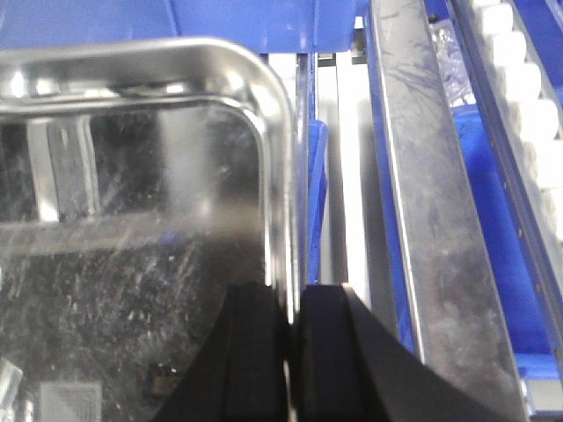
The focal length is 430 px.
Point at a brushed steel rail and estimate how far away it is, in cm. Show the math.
Location: (431, 221)
Edge pixels: (397, 223), (474, 204)
Size in pixels = sqrt((474 - 397)^2 + (223 - 204)^2) = 79 px
Actual size: about 4.1 cm
Depth = focal length * actual size / size in pixels = 430 * 4.1 / 79 = 22.3 cm
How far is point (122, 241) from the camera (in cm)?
20.2
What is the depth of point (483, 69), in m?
0.319
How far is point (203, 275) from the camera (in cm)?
18.9
